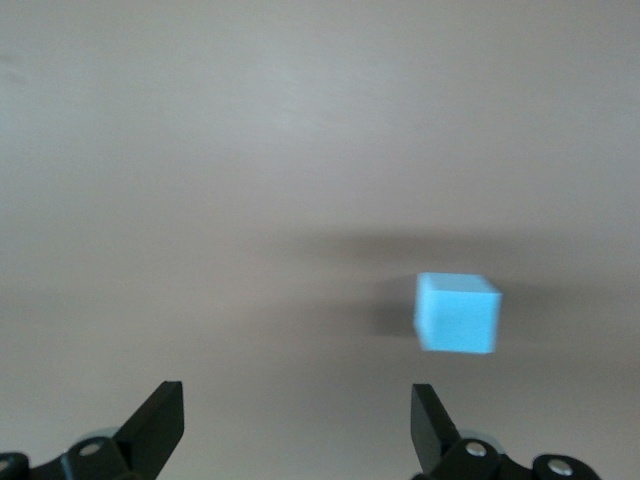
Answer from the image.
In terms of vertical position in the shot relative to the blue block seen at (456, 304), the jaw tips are further down.
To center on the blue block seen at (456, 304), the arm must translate right.
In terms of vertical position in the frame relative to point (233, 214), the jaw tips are further down.
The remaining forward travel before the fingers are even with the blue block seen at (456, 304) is 19 centimeters.
